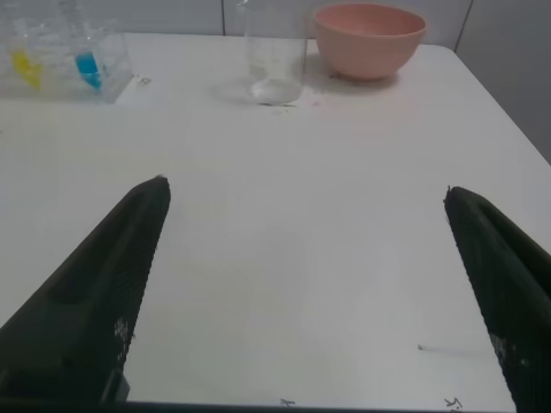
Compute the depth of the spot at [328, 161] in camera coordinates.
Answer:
Approx. 37.4 cm
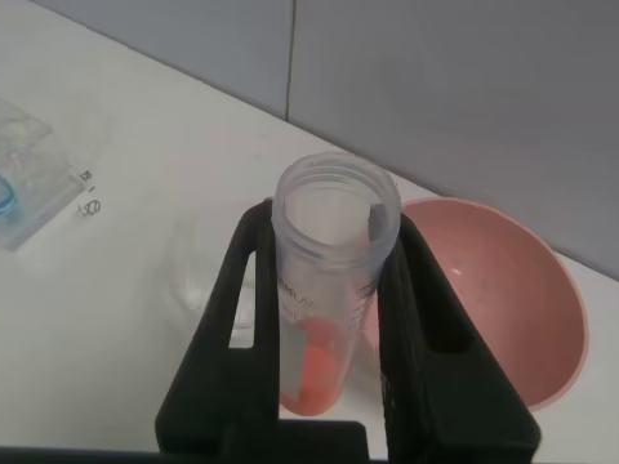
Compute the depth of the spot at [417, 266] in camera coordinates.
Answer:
Approx. 10.1 cm
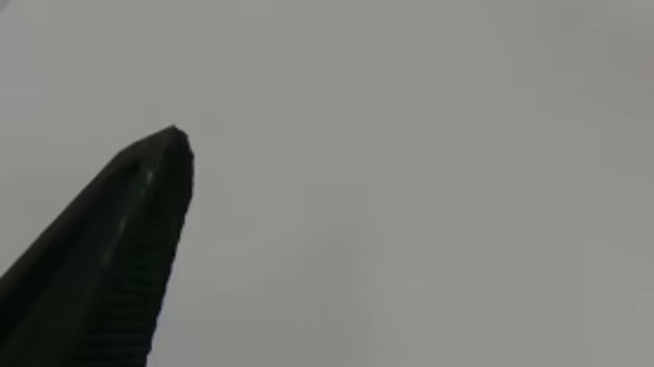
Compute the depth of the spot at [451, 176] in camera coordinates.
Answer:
Approx. 33.2 cm
